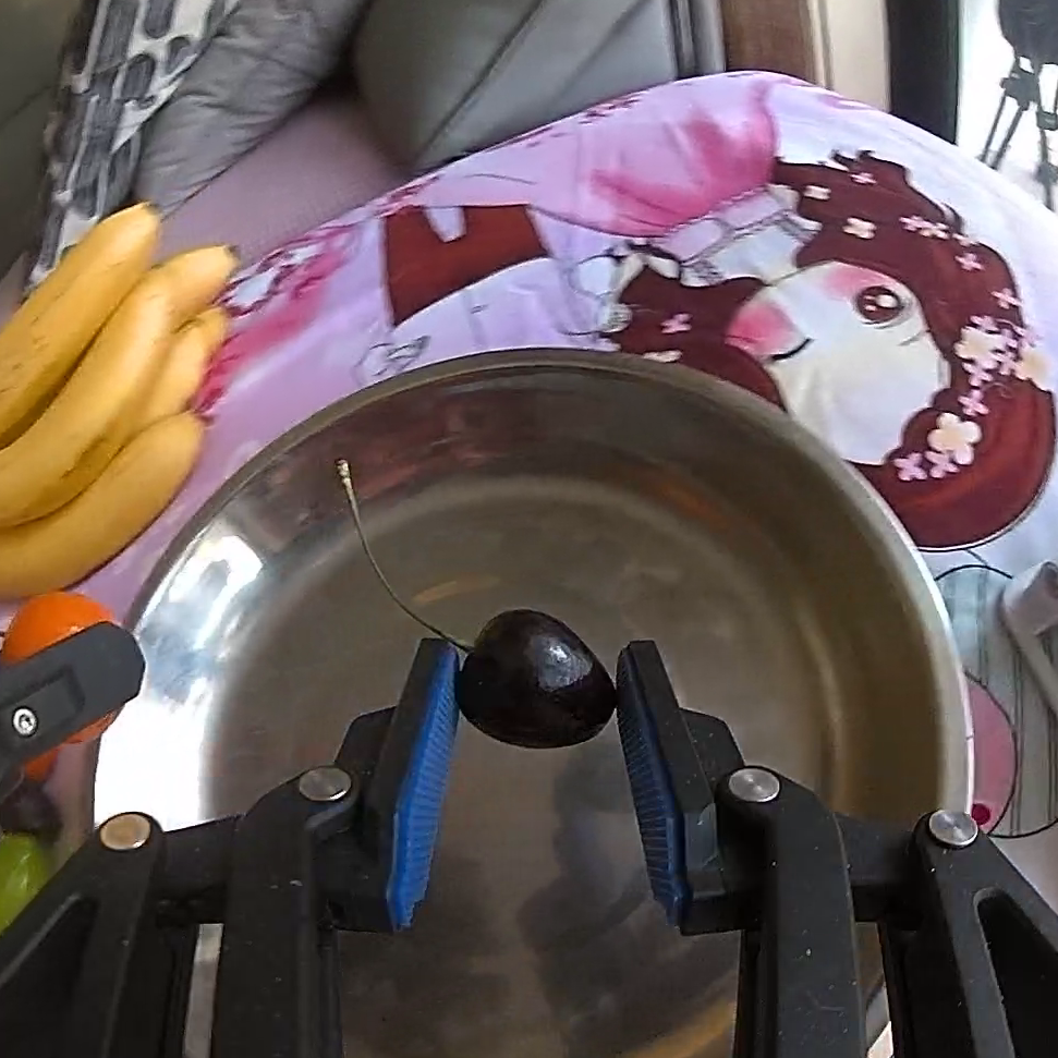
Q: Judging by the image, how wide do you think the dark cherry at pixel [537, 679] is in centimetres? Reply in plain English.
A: I'd estimate 2.8 cm.
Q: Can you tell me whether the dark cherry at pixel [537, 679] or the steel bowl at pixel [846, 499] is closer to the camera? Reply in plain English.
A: Going with the dark cherry.
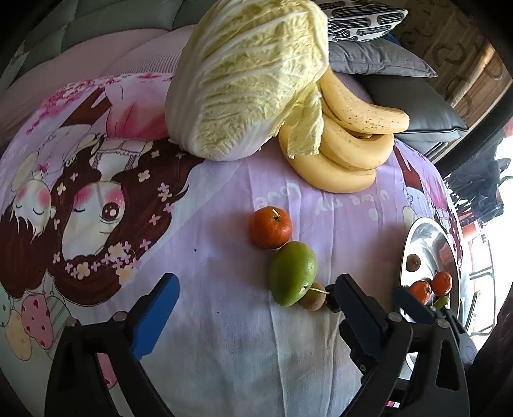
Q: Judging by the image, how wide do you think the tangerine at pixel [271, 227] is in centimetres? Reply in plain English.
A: I'd estimate 3.8 cm.
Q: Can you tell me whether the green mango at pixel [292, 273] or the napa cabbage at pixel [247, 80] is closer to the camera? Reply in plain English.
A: Going with the napa cabbage.
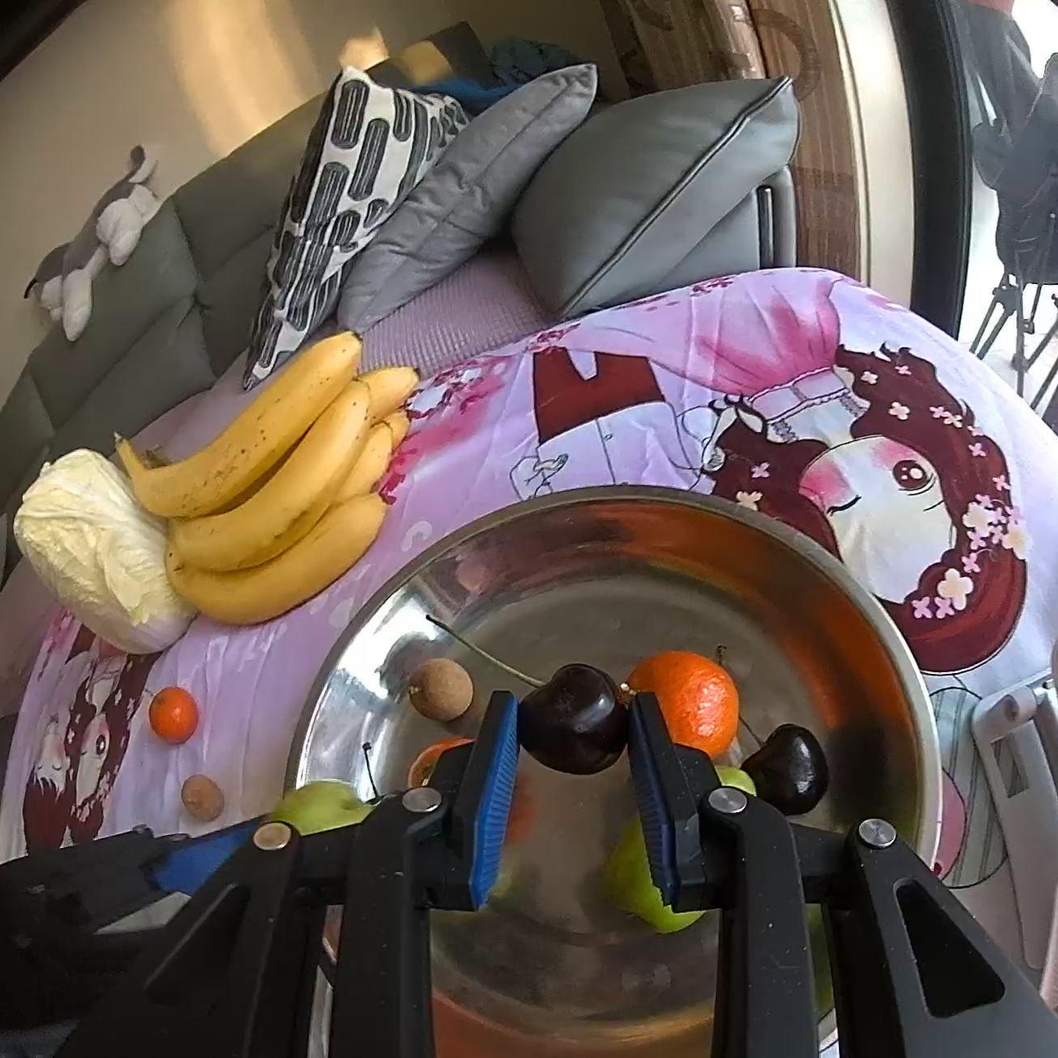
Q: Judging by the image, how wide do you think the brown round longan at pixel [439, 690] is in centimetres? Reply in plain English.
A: I'd estimate 2.7 cm.
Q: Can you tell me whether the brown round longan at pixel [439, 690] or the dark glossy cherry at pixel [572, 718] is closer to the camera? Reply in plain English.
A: Going with the dark glossy cherry.
